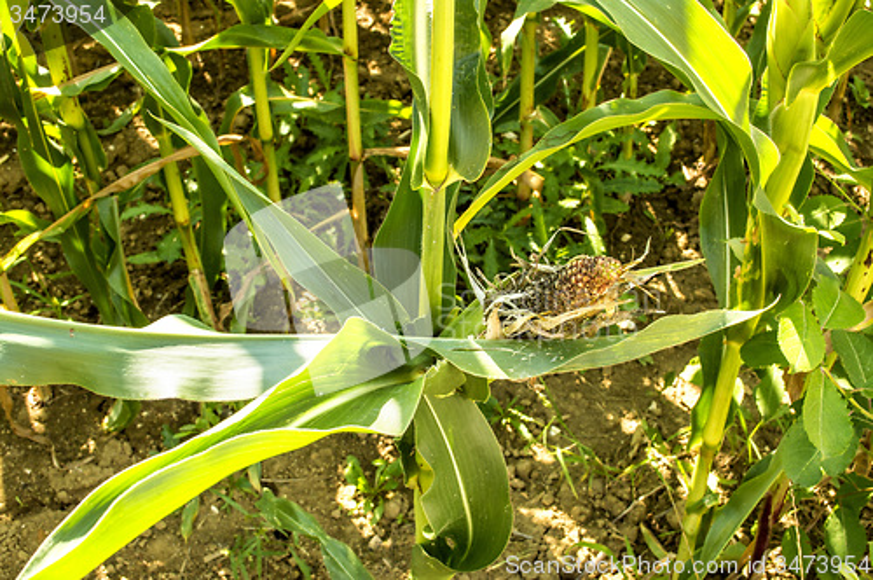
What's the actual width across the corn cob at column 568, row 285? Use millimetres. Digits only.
51

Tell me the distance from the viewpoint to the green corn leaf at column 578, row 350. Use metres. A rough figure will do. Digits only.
1.31

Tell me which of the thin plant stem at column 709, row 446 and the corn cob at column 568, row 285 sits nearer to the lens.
corn cob

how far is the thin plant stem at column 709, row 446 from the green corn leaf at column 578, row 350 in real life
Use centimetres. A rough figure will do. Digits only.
47

